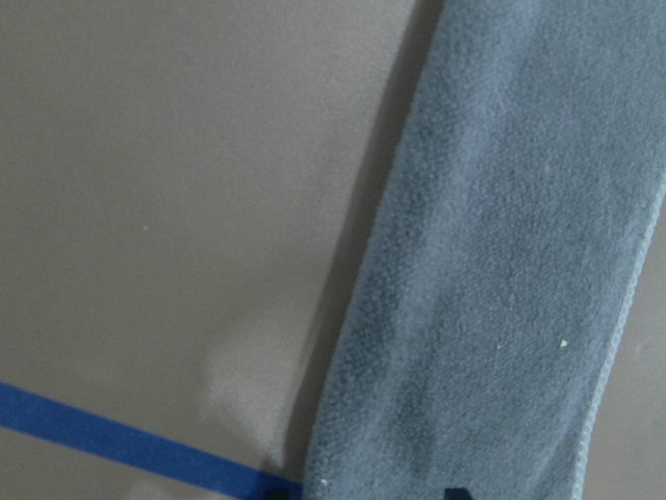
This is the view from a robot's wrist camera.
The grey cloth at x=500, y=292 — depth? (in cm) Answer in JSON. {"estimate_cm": 16.7}
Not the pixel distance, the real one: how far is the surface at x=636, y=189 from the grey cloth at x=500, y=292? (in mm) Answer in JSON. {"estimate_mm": 75}
